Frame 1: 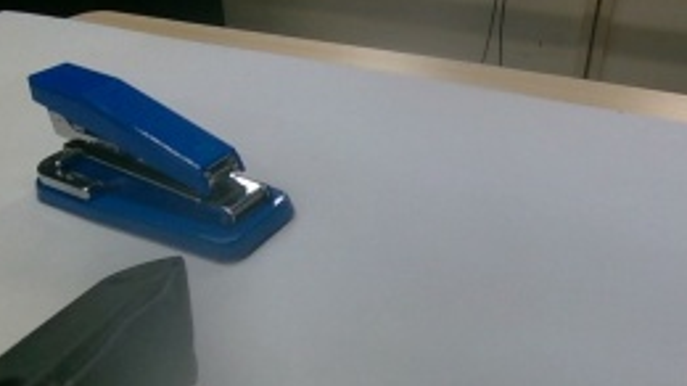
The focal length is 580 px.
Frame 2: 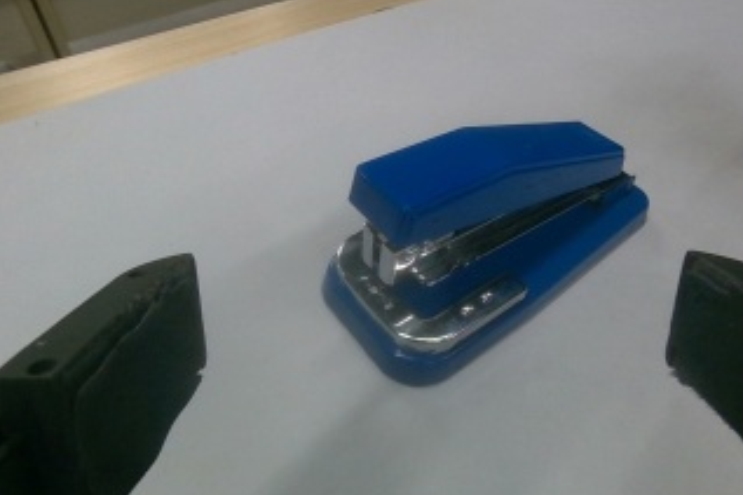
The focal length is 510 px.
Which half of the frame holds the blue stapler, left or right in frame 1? left
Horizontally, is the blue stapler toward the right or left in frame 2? right
